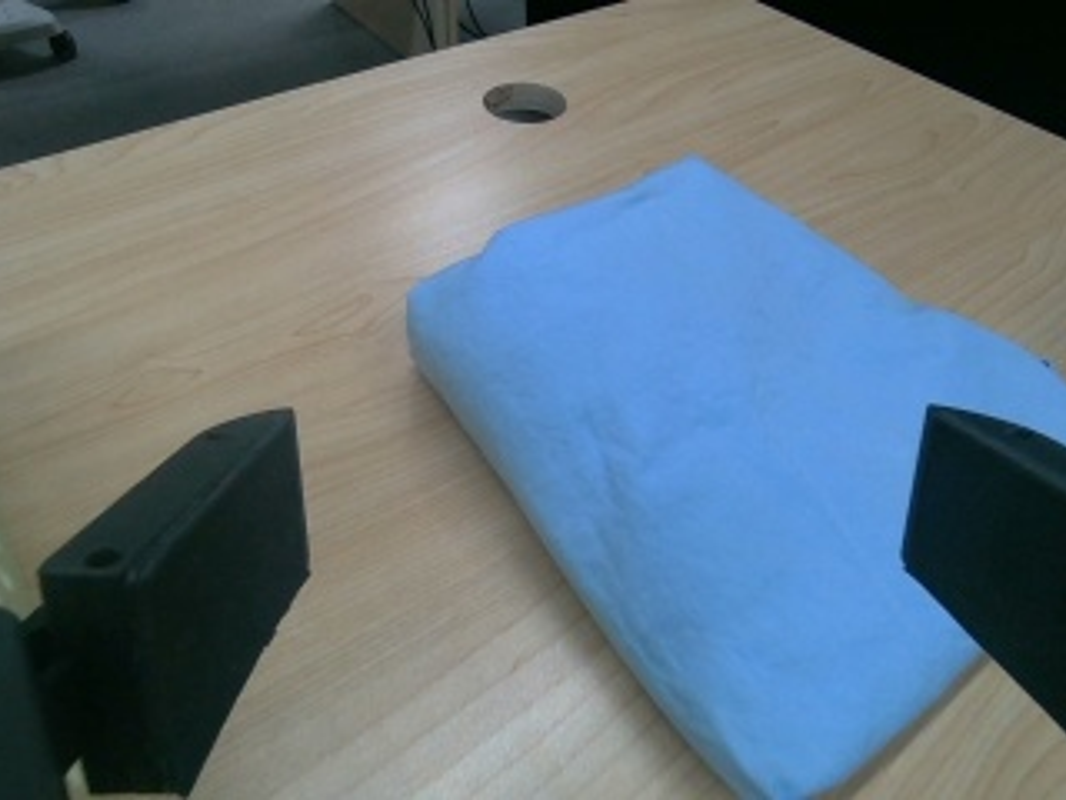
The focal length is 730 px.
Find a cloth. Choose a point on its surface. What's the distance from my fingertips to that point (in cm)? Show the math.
Where the fingertips would meet: at (588, 448), depth ≈ 11.4 cm
Cloth: at (754, 435), depth ≈ 22.1 cm
Ahead = object depth - fingertip depth = 22.1 - 11.4 = 10.7 cm
Right of the fingertips ≈ 6.0 cm
Down from the fingertips ≈ 0.3 cm
Distance = sqrt(ahead^2 + right^2 + down^2) = sqrt(10.7^2 + 6.0^2 + 0.3^2) = 12.3 cm
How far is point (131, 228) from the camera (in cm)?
32.9
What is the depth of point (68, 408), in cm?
25.9
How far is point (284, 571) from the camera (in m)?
0.090
